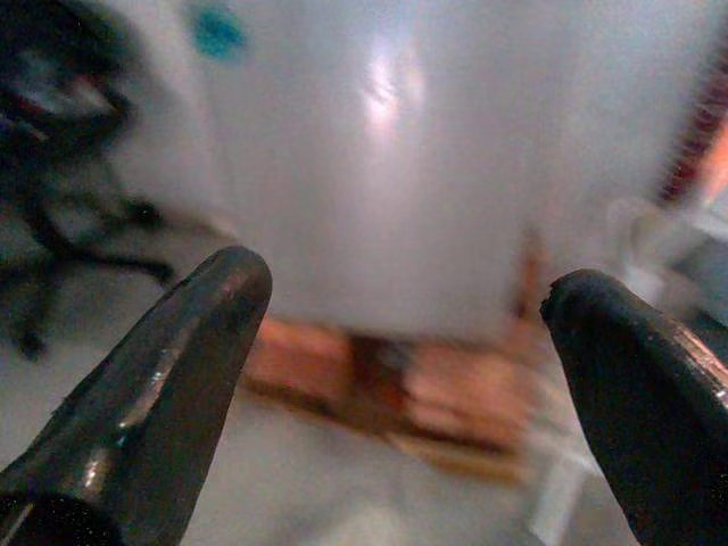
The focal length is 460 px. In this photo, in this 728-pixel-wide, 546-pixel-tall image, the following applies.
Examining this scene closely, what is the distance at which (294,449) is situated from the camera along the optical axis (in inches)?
33.96

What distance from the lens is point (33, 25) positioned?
91.9 cm

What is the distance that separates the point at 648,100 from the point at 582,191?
0.636ft

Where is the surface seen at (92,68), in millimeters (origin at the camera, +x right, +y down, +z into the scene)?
(-598, -437, 1004)

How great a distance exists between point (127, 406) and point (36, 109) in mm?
1116

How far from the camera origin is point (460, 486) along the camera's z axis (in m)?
0.827

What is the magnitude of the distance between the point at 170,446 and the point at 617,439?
7.1cm

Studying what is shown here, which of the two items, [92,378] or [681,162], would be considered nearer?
[92,378]

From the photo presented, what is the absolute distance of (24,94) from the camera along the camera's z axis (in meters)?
0.909

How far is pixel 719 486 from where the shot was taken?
0.057m

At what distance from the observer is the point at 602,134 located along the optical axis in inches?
34.15

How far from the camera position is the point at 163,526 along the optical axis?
63 mm

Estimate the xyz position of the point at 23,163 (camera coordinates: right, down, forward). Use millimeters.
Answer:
(-649, -197, 867)

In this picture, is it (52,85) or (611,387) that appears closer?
(611,387)

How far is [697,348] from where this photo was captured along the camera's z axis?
6.7 centimetres

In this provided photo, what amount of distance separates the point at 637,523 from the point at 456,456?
2.630ft

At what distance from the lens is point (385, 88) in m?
0.577

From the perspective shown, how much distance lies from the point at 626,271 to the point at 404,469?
0.542 m

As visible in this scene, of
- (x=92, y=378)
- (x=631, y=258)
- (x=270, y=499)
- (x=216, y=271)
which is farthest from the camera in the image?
(x=270, y=499)

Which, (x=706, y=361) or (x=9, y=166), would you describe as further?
(x=9, y=166)

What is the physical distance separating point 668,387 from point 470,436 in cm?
82.1

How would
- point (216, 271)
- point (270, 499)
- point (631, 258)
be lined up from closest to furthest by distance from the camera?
point (216, 271), point (631, 258), point (270, 499)

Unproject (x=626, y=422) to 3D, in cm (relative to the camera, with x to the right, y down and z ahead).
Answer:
(4.3, 2.5, 7.4)
